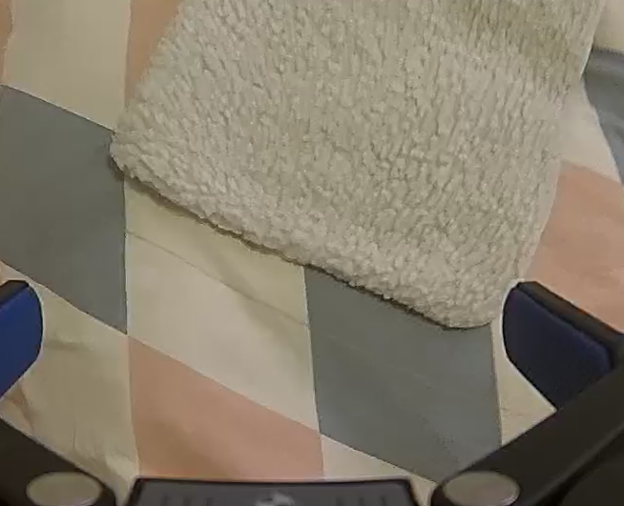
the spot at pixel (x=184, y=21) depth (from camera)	18in
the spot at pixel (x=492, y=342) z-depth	18in
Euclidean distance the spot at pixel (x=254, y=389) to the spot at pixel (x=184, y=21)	10in
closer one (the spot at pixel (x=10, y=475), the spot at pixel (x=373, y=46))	the spot at pixel (x=10, y=475)
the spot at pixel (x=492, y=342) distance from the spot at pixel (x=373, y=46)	9in
